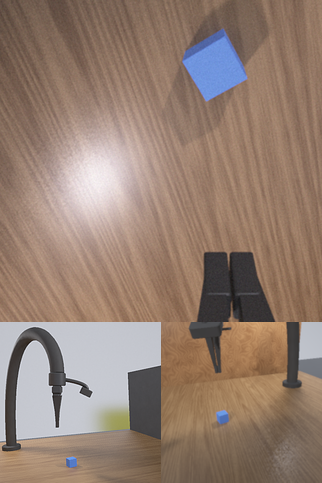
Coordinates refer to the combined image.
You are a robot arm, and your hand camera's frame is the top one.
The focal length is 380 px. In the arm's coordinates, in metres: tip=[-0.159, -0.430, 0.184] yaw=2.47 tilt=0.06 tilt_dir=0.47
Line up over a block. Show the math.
Block: at (214, 65)
Going straight down, the gripper lands at: (220, 120)
Offset right in the image ≈ -0.005 m
Offset up in the image ≈ 0.046 m
Image right, in the arm's axes = (cos(yaw), sin(yaw)) = (cos(2.47), sin(2.47)) = (-0.783, 0.622)
Image up, in the arm's axes = (-sin(yaw), cos(yaw)) = (-0.622, -0.783)
Move = offset right * image right + offset up * image up = -0.005 * (-0.783, 0.622) + 0.046 * (-0.622, -0.783) = (-0.025, -0.039) m
New position = tip + move = (-0.159, -0.430) + (-0.025, -0.039) = (-0.184, -0.469) m
Distance to move = sqrt((-0.025)^2 + (-0.039)^2) = 0.046 m
Lined up to begin with (within 0.02 m)? 0.046 >= 0.02, so no
